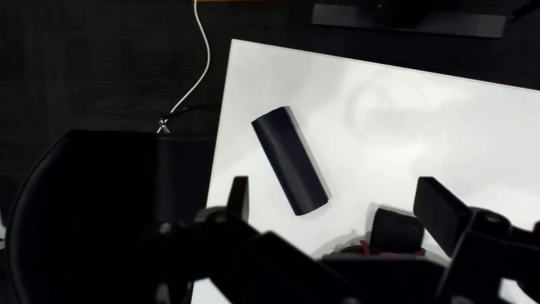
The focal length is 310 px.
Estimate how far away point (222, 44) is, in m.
1.218
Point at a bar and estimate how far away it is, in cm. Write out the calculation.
Location: (291, 162)
Edges: (269, 112), (315, 209)
Size in pixels = sqrt((315 - 269)**2 + (209 - 112)**2) = 107 px
Real size ~ 16.7 cm
Distance from the camera = focal length * real size / size in pixels = 310 * 16.7 / 107 = 48.4 cm
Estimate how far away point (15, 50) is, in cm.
140.9
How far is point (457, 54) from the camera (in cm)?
105.9
